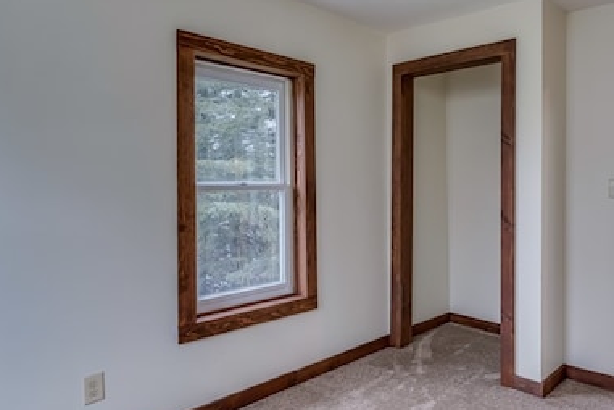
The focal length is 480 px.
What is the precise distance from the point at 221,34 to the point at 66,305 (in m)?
1.54

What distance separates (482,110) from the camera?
13.0ft

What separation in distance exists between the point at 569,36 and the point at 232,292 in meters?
2.68

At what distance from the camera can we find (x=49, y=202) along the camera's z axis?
223cm

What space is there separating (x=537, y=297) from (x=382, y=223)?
1.26 m

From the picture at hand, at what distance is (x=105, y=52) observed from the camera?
235cm

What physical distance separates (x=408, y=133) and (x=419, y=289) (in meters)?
1.37

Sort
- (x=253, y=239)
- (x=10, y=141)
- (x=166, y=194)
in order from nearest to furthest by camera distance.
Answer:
(x=10, y=141), (x=166, y=194), (x=253, y=239)

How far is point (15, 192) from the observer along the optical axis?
215cm

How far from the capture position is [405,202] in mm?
3599

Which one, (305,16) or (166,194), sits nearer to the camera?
(166,194)

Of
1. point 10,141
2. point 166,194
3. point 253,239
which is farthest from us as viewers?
point 253,239

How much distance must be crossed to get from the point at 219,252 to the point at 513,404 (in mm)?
1904

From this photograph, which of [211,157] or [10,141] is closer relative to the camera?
[10,141]

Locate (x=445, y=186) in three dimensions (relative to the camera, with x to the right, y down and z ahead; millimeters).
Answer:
(1266, -170, 4241)

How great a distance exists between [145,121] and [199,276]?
0.89 m

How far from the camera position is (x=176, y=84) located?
8.43 feet

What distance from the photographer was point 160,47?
8.25ft

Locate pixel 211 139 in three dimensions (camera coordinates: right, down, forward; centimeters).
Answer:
(-52, -37, 283)

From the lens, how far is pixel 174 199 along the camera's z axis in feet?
8.48

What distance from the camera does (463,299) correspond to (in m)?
4.23

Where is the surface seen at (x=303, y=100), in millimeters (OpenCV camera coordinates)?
(-6, -671, 3111)

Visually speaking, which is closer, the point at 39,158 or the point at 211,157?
the point at 39,158
